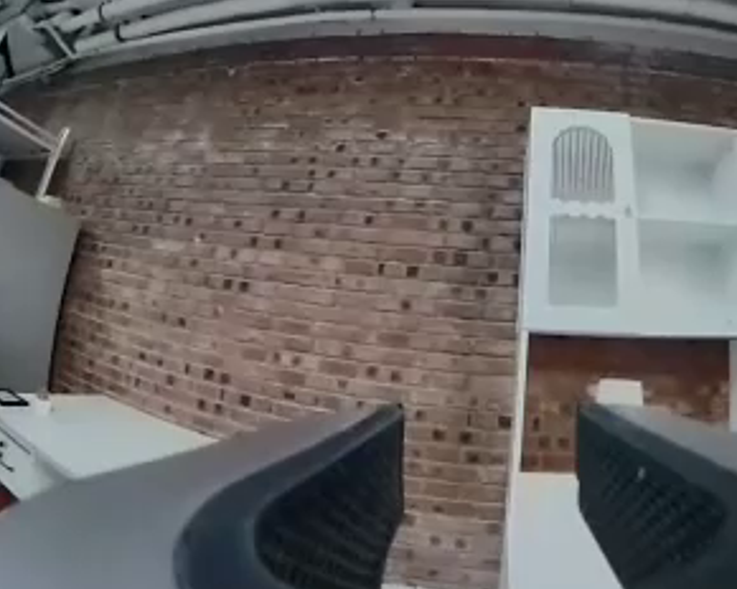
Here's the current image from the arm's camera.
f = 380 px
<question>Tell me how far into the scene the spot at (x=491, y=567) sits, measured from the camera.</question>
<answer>Approximately 114.8 centimetres.</answer>
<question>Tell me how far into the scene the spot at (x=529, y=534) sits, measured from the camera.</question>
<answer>Approximately 83.8 centimetres.</answer>
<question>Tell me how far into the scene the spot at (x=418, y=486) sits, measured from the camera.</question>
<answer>Approximately 125.7 centimetres.</answer>
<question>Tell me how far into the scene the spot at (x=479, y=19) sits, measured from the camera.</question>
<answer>Approximately 131.9 centimetres.</answer>
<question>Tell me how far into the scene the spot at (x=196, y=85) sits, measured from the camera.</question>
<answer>Approximately 191.3 centimetres.</answer>
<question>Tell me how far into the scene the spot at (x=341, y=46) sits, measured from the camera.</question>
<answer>Approximately 165.4 centimetres.</answer>
